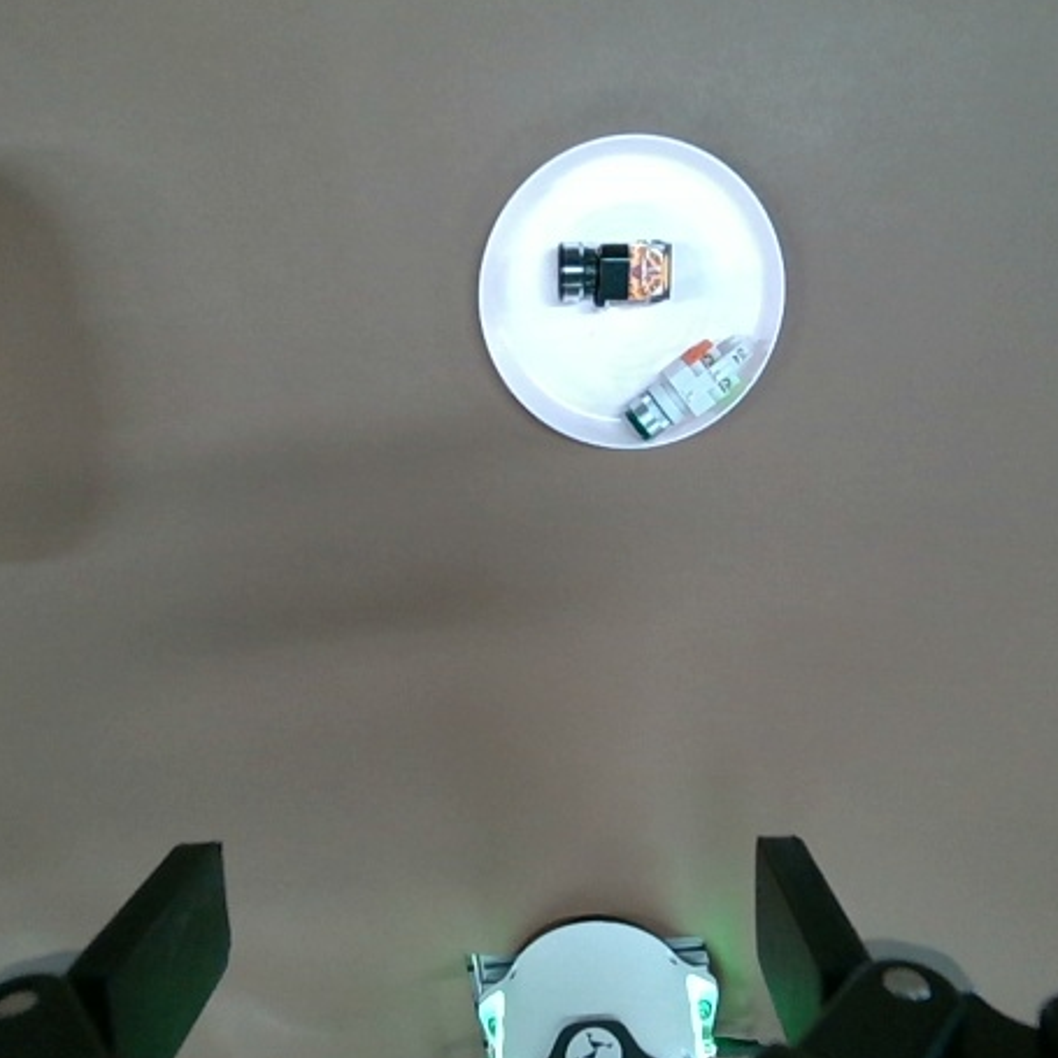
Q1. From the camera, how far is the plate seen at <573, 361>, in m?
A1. 0.57m.

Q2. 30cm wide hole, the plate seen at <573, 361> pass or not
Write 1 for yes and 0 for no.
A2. 1

